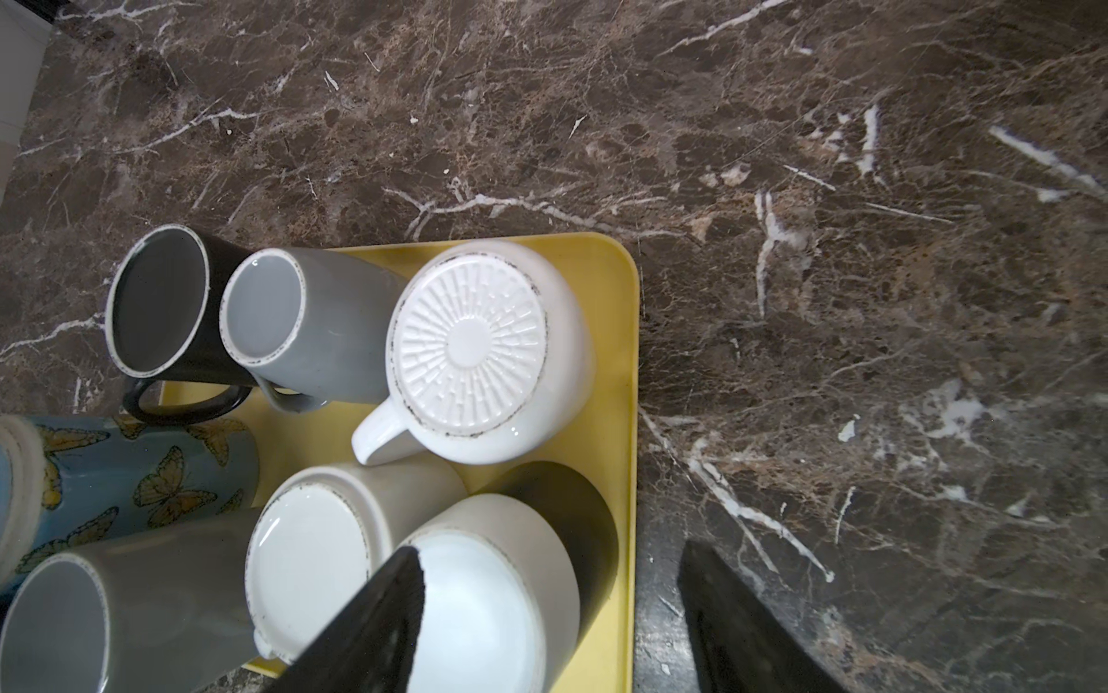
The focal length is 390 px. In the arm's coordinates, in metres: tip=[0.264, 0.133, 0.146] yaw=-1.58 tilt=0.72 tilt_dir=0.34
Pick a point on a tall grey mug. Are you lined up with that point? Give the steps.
Tall grey mug: at (306, 309)
Going straight down, the gripper lands at: (617, 487)
Offset right in the image ≈ -0.120 m
Offset up in the image ≈ 0.079 m
Image right, in the arm's axes = (cos(yaw), sin(yaw)) = (cos(-1.58), sin(-1.58)) = (-0.009, -1.000)
Image up, in the arm's axes = (-sin(yaw), cos(yaw)) = (1.000, -0.009)
Move = offset right · image right + offset up · image up = -0.120 · (-0.009, -1.000) + 0.079 · (1.000, -0.009) = (0.080, 0.119) m
Target = tip + move = (0.264, 0.133) + (0.080, 0.119) = (0.344, 0.252) m
Distance to move = √(0.080² + 0.119²) = 0.143 m
Lined up (within 0.02 m)? 0.143 ≥ 0.02, so no
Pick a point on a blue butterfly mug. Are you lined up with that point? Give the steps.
Blue butterfly mug: at (113, 477)
Going straight down, the gripper lands at: (617, 487)
Offset right in the image ≈ -0.268 m
Offset up in the image ≈ 0.006 m
Image right, in the arm's axes = (cos(yaw), sin(yaw)) = (cos(-1.58), sin(-1.58)) = (-0.009, -1.000)
Image up, in the arm's axes = (-sin(yaw), cos(yaw)) = (1.000, -0.009)
Move = offset right · image right + offset up · image up = -0.268 · (-0.009, -1.000) + 0.006 · (1.000, -0.009) = (0.008, 0.268) m
Target = tip + move = (0.264, 0.133) + (0.008, 0.268) = (0.272, 0.401) m
Distance to move = √(0.008² + 0.268²) = 0.268 m
Lined up (within 0.02 m)? 0.268 ≥ 0.02, so no
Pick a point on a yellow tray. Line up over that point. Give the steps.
Yellow tray: at (302, 441)
Going straight down, the gripper lands at: (617, 487)
Offset right in the image ≈ -0.230 m
Offset up in the image ≈ 0.022 m
Image right, in the arm's axes = (cos(yaw), sin(yaw)) = (cos(-1.58), sin(-1.58)) = (-0.009, -1.000)
Image up, in the arm's axes = (-sin(yaw), cos(yaw)) = (1.000, -0.009)
Move = offset right · image right + offset up · image up = -0.230 · (-0.009, -1.000) + 0.022 · (1.000, -0.009) = (0.024, 0.230) m
Target = tip + move = (0.264, 0.133) + (0.024, 0.230) = (0.288, 0.363) m
Distance to move = √(0.024² + 0.230²) = 0.231 m
Lined up before the move (within 0.02 m)? 0.231 ≥ 0.02, so no
